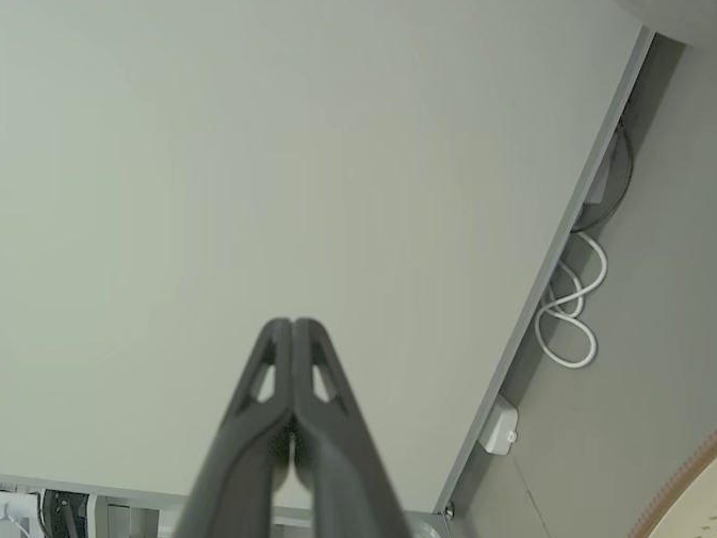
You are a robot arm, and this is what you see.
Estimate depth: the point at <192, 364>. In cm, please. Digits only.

81.8

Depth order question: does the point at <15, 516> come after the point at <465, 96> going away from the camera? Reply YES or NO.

YES

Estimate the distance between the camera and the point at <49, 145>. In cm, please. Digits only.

64.4

